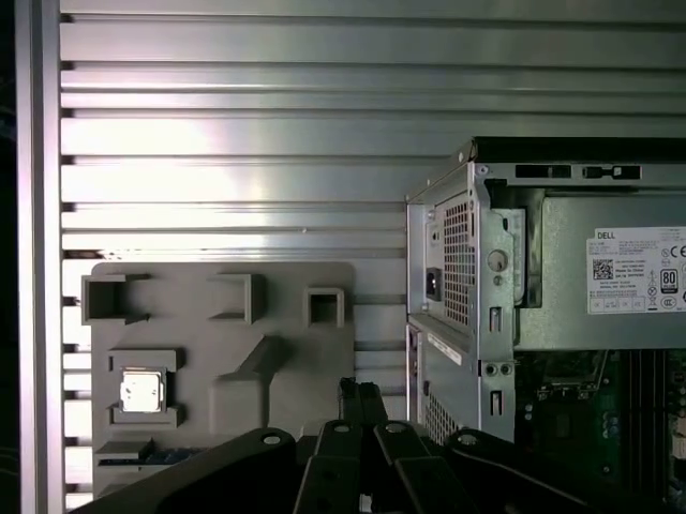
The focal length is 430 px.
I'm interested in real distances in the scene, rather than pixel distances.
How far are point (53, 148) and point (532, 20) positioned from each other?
42.3 cm

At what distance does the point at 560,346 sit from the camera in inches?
8.20

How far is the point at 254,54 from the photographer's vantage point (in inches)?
14.10

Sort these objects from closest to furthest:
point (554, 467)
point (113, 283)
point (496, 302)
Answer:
point (554, 467), point (496, 302), point (113, 283)

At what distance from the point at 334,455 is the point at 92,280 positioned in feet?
0.932

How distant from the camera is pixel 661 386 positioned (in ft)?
1.149

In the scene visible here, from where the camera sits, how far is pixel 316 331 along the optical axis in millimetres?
357

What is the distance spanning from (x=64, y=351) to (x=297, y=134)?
271mm

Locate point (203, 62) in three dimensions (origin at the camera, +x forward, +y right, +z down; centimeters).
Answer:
(35.7, -11.7, -17.2)

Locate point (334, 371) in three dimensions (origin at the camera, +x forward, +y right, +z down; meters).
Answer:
(0.358, -0.005, 0.089)

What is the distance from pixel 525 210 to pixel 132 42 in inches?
13.71

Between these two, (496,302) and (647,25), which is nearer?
(496,302)

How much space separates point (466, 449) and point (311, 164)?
0.962 ft

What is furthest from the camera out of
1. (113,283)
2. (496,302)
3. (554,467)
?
(113,283)

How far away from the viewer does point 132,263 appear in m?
0.354

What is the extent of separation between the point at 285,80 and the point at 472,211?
23.5 cm

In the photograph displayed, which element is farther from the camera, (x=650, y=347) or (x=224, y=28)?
(x=224, y=28)

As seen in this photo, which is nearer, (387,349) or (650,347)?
(650,347)

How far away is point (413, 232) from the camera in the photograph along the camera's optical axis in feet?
1.161

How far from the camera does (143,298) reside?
35.2 centimetres

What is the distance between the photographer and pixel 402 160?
362 millimetres

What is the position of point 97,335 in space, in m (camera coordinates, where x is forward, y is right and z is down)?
(0.352, -0.204, 0.059)

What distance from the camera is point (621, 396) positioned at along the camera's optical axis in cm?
35.3
